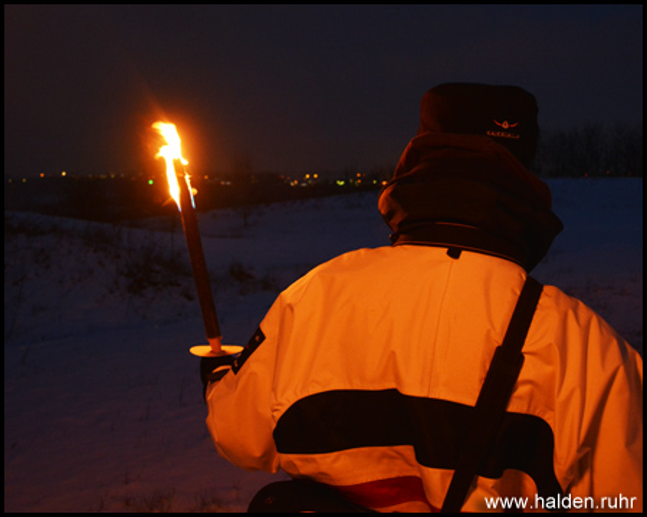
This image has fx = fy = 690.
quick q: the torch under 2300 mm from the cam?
yes
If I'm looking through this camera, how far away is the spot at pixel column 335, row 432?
932 mm
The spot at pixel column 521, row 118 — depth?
977 mm
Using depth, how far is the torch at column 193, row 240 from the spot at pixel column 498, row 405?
498 mm
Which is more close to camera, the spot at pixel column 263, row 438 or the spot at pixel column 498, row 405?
the spot at pixel column 498, row 405
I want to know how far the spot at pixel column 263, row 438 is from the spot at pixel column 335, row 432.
141 mm
